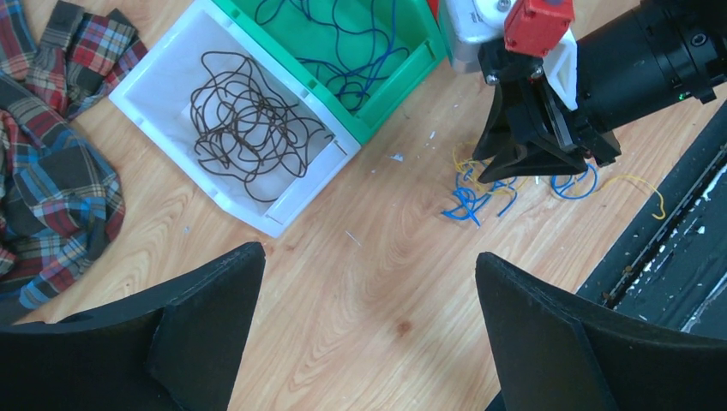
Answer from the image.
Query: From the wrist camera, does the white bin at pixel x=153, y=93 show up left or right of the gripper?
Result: left
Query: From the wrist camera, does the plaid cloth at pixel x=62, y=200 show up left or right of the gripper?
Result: left
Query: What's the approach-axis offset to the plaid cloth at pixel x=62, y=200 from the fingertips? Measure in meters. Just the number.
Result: 0.157
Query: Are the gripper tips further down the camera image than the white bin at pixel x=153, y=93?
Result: yes
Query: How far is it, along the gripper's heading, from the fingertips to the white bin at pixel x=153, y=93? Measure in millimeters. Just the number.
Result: 207
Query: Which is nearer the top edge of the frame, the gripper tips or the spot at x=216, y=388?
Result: the gripper tips
